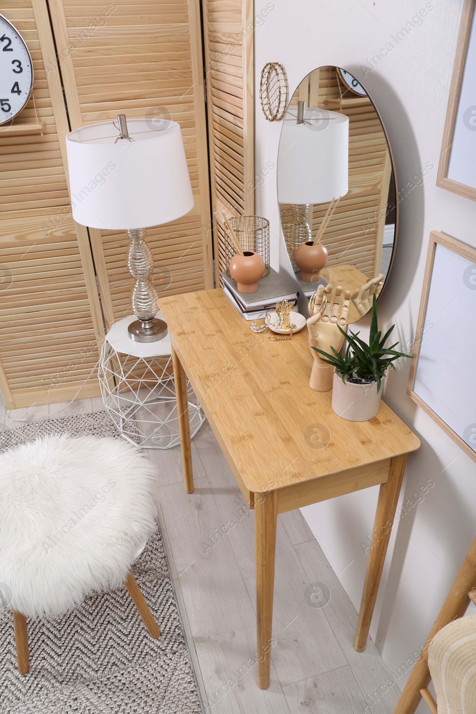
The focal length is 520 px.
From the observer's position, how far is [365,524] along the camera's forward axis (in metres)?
1.35

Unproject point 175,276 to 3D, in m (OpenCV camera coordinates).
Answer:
(-0.27, -0.35, 2.22)

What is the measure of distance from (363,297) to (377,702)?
1.00 m

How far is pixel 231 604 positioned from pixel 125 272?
1.33 m

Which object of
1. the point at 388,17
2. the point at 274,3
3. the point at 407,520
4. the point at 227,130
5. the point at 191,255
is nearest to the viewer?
the point at 388,17

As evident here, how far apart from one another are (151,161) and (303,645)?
143 centimetres

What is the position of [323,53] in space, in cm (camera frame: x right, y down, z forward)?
(19, -68, 116)

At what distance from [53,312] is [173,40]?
1.13 m

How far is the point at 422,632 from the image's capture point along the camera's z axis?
45.4 inches

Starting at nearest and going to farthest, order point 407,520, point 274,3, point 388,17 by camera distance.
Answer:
1. point 388,17
2. point 407,520
3. point 274,3

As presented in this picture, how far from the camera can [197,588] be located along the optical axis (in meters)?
1.56

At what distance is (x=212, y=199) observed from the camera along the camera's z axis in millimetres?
2158

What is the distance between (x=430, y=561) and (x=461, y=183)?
2.48ft

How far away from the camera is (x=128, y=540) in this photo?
4.02ft

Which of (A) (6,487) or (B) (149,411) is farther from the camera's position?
(B) (149,411)

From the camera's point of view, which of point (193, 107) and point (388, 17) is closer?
point (388, 17)

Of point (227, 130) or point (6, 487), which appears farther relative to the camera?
point (227, 130)

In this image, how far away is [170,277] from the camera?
2.21m

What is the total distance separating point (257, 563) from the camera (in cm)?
110

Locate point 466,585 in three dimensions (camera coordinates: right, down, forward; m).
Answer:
(0.36, 0.36, 0.81)

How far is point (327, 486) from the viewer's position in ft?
3.41

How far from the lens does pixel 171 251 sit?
2164 mm

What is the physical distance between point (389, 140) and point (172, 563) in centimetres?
135
